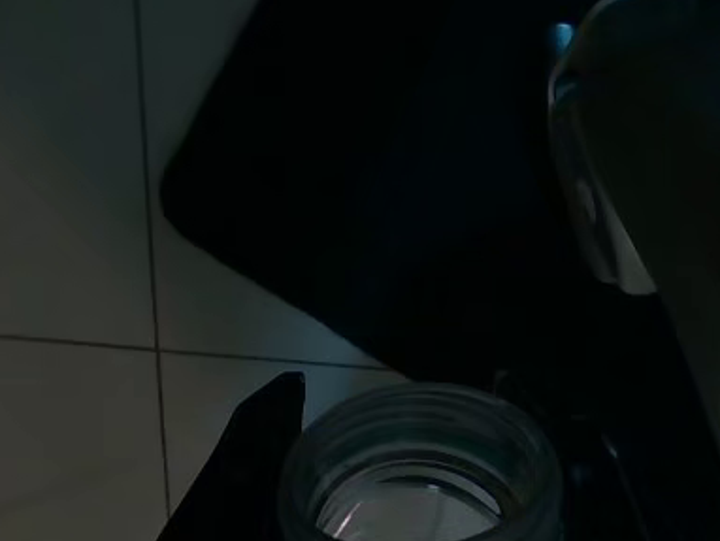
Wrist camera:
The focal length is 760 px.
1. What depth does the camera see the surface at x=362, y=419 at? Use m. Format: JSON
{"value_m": 0.088}
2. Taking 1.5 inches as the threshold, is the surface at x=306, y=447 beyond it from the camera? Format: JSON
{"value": true}
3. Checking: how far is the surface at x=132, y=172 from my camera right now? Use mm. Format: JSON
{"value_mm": 614}
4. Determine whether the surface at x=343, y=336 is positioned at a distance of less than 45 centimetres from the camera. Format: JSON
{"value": false}
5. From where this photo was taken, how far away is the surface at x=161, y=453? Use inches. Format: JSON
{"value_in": 29.8}
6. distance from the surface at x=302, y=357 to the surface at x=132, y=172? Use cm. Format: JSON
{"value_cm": 21.0}
